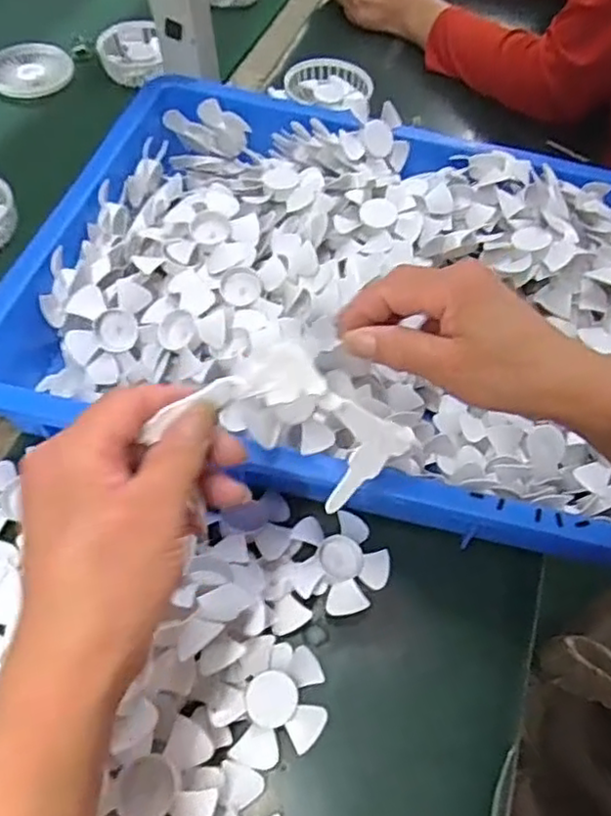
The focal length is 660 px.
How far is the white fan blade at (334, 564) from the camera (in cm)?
46.2
